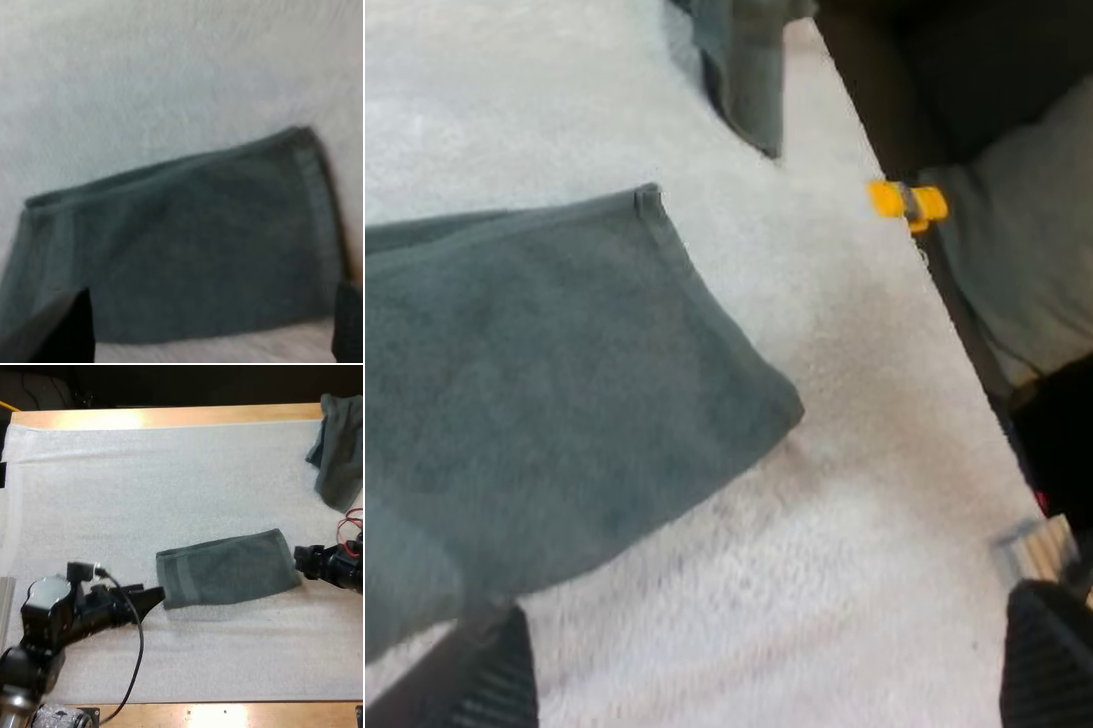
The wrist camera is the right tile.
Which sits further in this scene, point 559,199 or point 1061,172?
point 1061,172

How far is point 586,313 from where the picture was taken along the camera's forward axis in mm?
324

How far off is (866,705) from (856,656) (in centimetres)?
1.8

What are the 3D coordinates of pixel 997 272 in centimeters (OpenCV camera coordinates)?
(24.9, -8.4, 89.2)

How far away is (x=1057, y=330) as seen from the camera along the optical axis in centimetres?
88.9

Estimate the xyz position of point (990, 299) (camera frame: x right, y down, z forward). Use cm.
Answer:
(24.4, -6.0, 89.6)

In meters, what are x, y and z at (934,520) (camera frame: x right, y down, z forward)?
(0.094, 0.072, 0.437)

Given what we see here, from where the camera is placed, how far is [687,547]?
323 mm

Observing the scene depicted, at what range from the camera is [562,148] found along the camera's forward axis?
14.56 inches

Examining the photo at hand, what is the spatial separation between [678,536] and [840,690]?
0.299ft

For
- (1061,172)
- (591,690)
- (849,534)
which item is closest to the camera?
(591,690)

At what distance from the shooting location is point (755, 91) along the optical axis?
1.517 ft

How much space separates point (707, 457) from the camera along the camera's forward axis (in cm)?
33.5

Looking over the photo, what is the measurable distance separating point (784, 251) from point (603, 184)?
10.1 cm

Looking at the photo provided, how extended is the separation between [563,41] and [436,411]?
0.200m

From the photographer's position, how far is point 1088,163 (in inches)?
34.45

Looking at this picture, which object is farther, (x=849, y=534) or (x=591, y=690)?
(x=849, y=534)

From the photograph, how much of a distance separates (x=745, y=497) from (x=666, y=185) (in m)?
0.138

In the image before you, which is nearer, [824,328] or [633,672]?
[633,672]

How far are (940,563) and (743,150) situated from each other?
21.3 cm

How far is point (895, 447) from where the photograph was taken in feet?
1.440

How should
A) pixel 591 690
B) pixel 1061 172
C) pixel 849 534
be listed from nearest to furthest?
1. pixel 591 690
2. pixel 849 534
3. pixel 1061 172

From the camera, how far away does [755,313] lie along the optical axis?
40.7 cm
